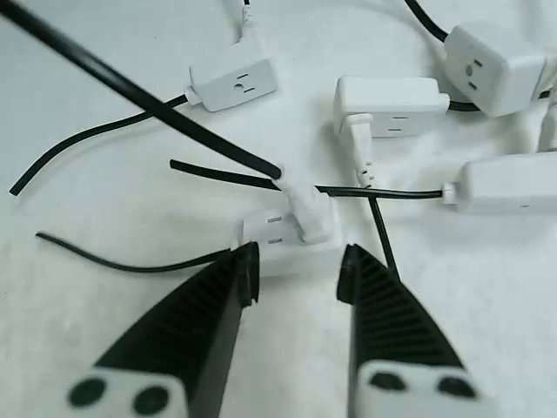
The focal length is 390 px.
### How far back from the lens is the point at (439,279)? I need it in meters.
0.180 m

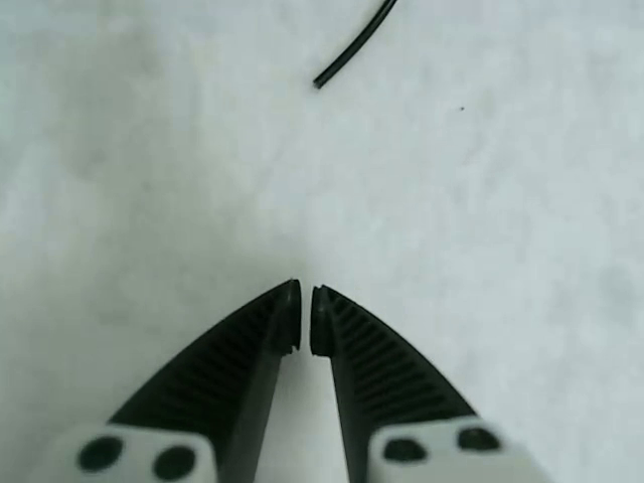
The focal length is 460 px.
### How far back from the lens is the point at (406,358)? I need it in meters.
0.102 m

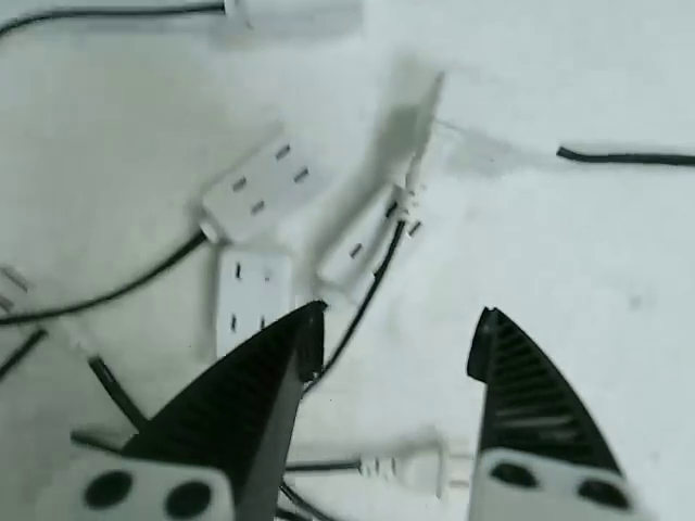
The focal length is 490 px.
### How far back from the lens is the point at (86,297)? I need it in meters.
0.218 m

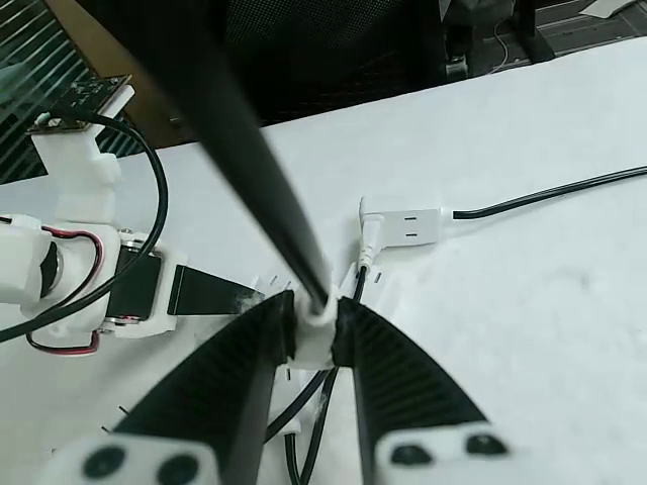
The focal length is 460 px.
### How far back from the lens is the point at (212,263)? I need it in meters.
0.338 m

